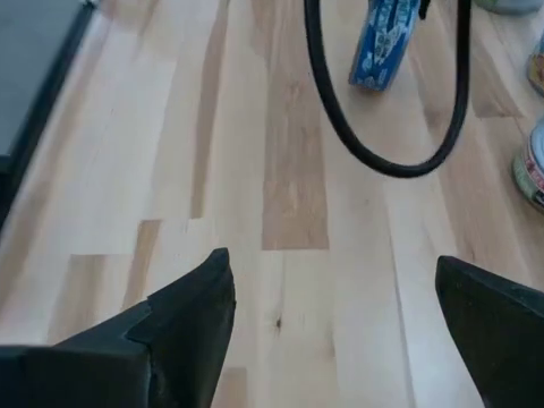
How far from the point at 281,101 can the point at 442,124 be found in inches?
5.49

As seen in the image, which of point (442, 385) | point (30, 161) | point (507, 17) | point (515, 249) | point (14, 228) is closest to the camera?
point (442, 385)

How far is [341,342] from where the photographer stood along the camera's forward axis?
0.220 m

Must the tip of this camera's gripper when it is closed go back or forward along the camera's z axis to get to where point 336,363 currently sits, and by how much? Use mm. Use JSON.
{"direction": "forward", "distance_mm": 107}

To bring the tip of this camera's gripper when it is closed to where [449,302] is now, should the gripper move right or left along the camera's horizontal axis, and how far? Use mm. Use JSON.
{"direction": "right", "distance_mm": 27}

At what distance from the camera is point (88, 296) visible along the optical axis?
25.2cm

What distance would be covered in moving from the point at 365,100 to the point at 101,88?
24.1 cm

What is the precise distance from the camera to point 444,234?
0.249 meters

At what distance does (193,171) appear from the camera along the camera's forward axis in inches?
11.65

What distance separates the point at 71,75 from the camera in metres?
0.367

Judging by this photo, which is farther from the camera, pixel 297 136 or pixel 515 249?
pixel 297 136

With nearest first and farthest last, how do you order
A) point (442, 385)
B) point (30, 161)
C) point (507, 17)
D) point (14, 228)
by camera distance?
point (442, 385) → point (14, 228) → point (30, 161) → point (507, 17)

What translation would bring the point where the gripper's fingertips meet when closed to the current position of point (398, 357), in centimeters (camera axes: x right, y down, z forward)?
(5.5, 7.2, 10.4)

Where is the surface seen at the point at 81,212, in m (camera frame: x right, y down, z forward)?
(-0.141, 0.006, 0.286)

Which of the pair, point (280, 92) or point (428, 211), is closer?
point (428, 211)

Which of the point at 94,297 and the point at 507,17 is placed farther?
the point at 507,17

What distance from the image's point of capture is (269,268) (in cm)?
24.9

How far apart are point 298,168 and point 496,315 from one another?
0.222m

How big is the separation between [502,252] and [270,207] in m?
0.165

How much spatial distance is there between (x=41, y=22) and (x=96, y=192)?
24.6 cm

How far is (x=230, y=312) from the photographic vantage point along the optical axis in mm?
103

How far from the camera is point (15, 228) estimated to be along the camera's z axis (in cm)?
28.4

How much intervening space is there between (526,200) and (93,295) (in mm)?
311

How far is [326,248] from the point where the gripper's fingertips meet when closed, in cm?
14.6

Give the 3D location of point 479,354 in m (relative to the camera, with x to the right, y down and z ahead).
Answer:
(0.048, 0.035, 0.081)

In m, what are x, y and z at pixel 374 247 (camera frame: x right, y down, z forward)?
(0.071, 0.030, 0.249)

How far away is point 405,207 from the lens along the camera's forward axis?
262 millimetres
